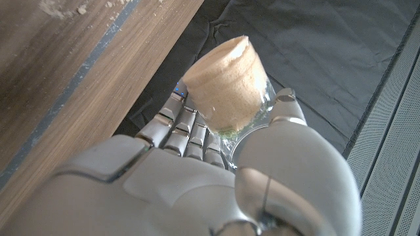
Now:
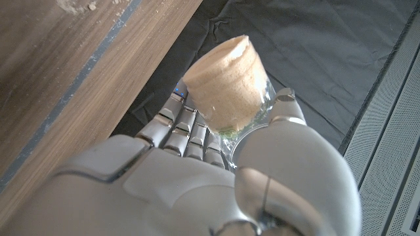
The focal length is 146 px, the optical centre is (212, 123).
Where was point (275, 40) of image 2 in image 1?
[276, 42]
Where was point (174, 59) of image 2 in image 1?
[174, 64]
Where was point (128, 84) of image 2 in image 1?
[125, 91]
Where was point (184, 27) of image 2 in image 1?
[184, 31]
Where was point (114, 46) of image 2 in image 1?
[109, 52]
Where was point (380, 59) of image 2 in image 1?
[384, 61]
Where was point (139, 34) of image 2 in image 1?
[136, 38]
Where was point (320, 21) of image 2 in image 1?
[322, 23]
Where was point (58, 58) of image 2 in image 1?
[44, 67]
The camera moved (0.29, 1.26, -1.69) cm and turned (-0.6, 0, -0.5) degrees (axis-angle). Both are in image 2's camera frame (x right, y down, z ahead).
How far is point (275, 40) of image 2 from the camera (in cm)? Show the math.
Match in image 1: (276, 42)
Lens distortion: small, but non-square pixels can throw off triangulation
Depth ≈ 59.0 cm
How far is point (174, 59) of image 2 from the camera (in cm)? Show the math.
Match in image 1: (174, 64)
Lens distortion: small, but non-square pixels can throw off triangulation
Depth ≈ 51.2 cm
